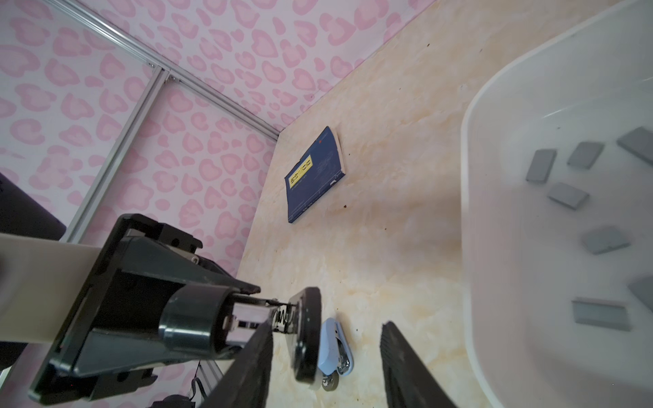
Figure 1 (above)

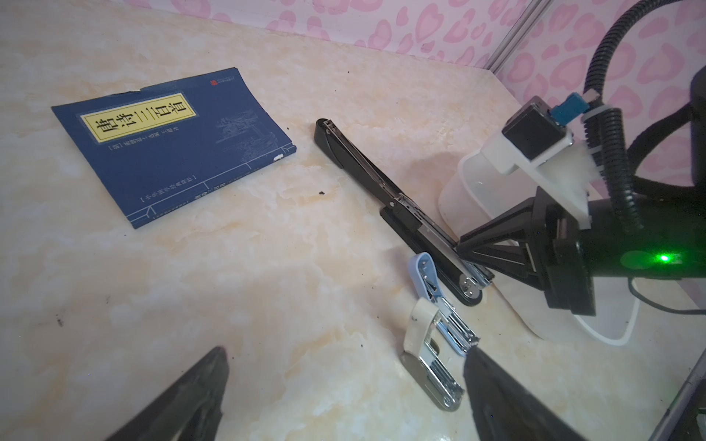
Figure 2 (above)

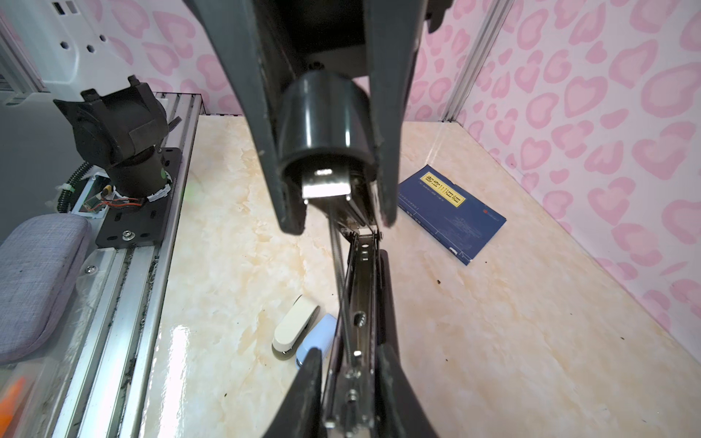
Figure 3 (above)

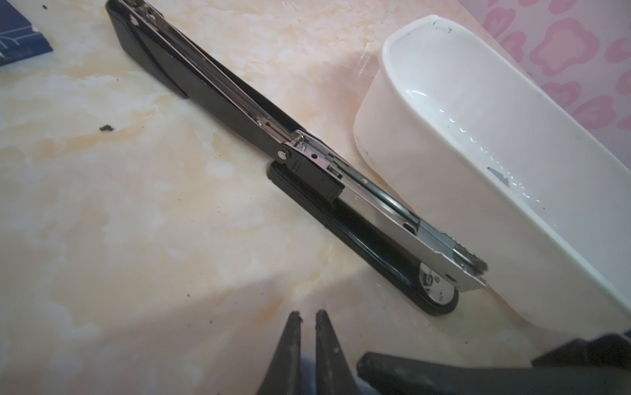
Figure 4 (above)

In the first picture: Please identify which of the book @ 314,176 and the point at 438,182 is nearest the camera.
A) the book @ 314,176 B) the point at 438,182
B
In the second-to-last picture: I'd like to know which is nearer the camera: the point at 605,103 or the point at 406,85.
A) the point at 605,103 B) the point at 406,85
B
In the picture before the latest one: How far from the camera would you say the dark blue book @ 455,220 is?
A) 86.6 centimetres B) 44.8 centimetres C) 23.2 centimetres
B
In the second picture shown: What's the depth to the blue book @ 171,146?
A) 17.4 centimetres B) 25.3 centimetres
B
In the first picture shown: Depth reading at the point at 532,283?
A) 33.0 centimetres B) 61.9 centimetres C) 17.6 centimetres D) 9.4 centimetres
C
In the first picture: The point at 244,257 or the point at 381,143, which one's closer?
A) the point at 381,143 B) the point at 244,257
A
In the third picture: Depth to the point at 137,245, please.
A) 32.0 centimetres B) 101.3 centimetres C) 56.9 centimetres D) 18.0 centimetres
A
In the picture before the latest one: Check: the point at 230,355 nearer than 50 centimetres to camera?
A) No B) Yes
B
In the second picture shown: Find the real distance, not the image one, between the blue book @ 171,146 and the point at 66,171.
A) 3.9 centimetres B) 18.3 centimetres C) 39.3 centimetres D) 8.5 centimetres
D
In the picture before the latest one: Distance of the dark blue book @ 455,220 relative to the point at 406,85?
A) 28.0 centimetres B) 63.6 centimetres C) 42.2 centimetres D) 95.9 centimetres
C
